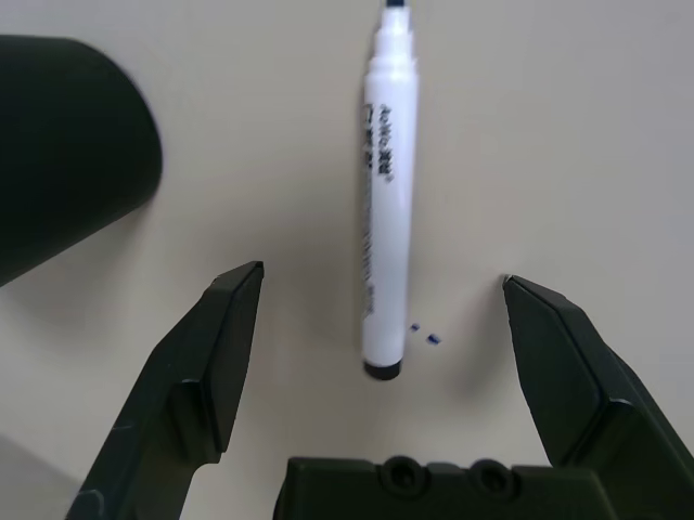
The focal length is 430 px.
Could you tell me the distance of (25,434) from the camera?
30.5cm

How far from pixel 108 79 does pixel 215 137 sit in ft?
0.119

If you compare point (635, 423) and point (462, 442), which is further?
point (462, 442)

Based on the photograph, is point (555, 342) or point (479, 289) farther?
point (479, 289)

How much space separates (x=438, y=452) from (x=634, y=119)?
0.137 m

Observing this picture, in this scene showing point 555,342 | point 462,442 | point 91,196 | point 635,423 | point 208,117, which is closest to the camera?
point 635,423

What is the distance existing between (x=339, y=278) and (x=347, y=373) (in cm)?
4.3

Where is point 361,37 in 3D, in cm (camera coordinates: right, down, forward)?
(0.4, -6.0, 11.3)

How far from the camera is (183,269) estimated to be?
0.573ft

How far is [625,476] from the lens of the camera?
0.252 feet

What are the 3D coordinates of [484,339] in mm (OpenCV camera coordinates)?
(46, 26, 142)

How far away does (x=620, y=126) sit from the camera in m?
0.103

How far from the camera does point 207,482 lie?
0.247 metres

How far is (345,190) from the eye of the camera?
0.442ft

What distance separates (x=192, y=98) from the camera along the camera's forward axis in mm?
138

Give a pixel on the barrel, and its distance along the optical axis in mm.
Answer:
(387, 217), 122 mm

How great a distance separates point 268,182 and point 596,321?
11.2 cm

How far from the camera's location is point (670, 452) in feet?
0.225
